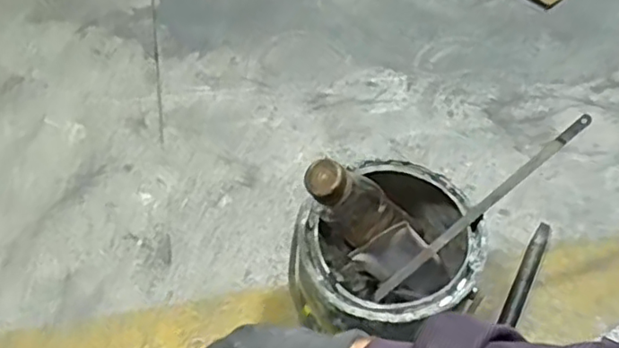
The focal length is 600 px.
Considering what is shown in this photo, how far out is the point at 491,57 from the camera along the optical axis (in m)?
0.870

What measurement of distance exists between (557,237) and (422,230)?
0.179 m

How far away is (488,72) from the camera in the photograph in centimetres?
85.1

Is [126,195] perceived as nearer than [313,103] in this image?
Yes

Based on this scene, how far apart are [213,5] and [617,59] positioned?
60.1 cm

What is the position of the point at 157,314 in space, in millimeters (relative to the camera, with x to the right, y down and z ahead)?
(-157, 145, 621)

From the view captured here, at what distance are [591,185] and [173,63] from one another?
572 mm

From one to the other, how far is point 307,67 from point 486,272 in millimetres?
384

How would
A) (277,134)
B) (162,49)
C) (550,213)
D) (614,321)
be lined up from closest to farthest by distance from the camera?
(614,321)
(550,213)
(277,134)
(162,49)

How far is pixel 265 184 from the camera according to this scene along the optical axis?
2.388 ft

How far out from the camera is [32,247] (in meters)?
0.664

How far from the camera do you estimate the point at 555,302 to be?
0.636 m

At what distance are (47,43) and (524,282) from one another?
0.718 metres

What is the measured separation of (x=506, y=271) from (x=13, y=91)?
0.667 meters

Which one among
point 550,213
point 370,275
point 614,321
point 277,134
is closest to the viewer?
point 370,275

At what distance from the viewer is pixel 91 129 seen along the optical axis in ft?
2.535

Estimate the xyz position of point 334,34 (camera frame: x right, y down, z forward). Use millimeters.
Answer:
(37, -207, 894)

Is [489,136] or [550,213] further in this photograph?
[489,136]

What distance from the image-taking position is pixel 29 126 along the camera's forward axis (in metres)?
0.774

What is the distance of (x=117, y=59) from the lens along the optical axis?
855mm

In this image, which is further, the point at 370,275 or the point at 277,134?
the point at 277,134

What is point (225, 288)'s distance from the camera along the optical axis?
25.23 inches

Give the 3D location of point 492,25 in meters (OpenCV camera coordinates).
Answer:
(0.273, -0.221, 0.896)
